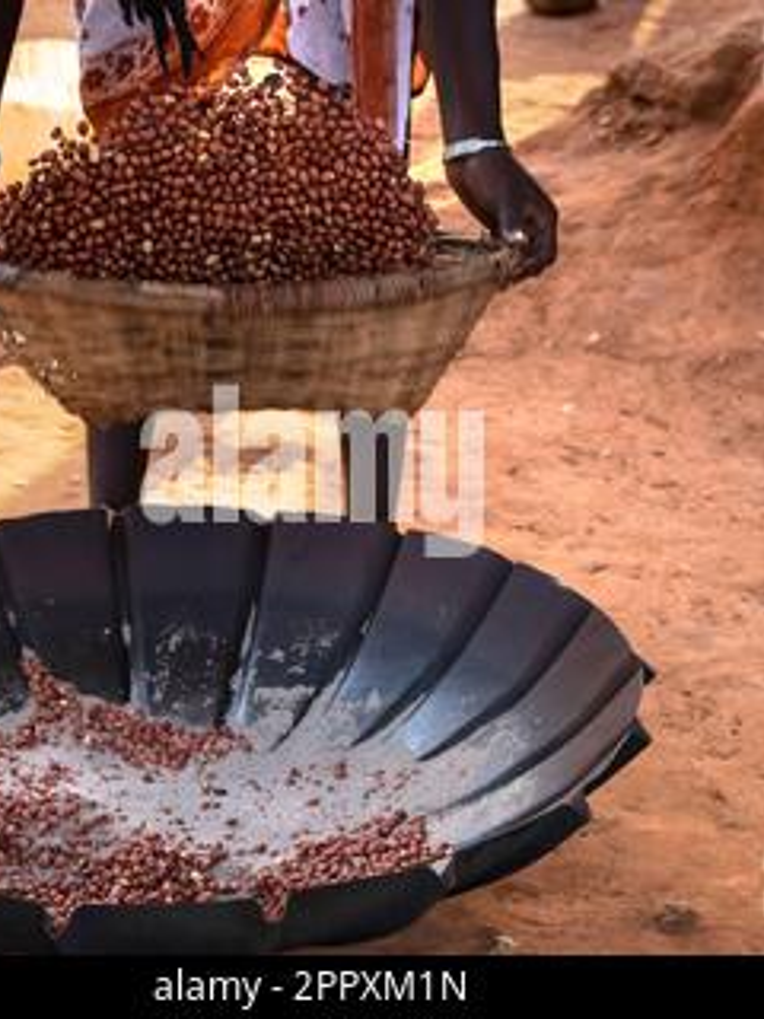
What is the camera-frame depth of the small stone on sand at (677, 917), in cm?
282.8
